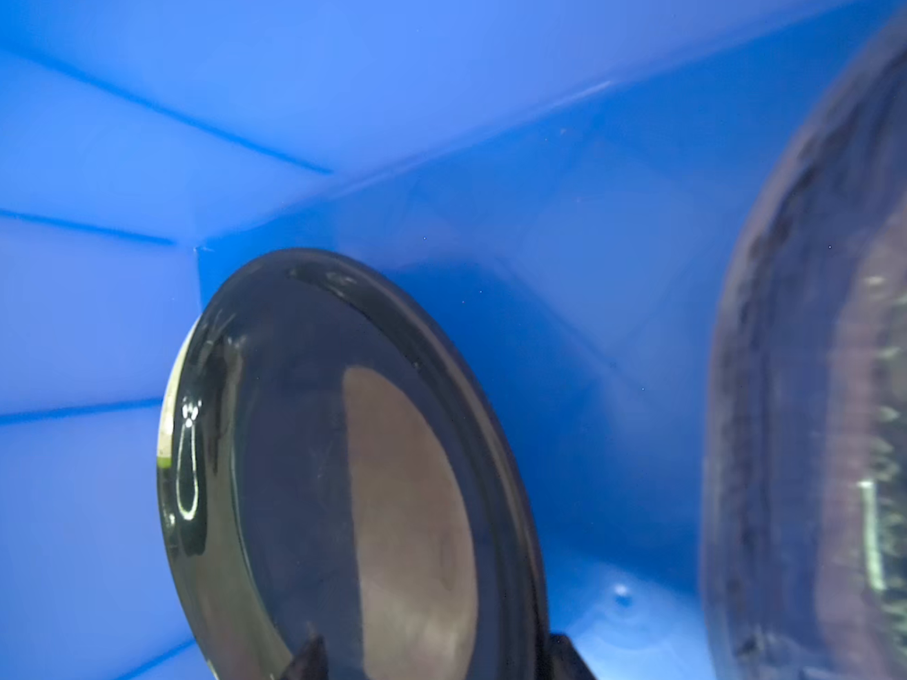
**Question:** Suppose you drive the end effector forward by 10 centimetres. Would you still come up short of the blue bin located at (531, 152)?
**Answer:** no

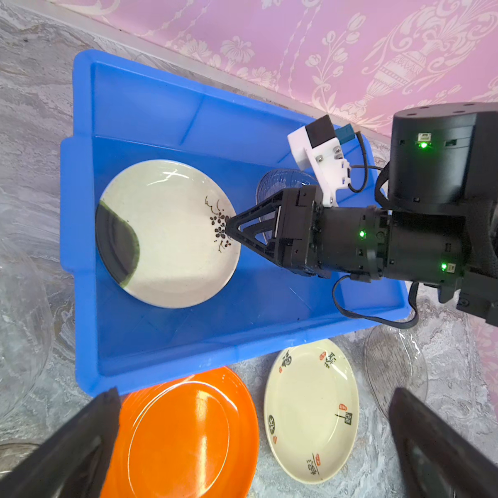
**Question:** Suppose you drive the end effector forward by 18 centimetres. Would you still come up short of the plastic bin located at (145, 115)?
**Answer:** yes

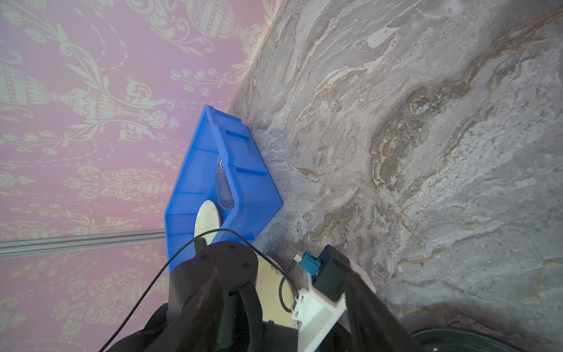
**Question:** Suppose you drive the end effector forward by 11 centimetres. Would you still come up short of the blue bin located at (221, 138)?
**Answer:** yes

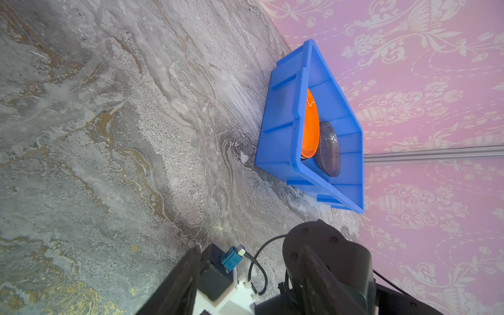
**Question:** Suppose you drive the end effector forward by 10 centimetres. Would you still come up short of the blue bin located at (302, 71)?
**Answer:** yes

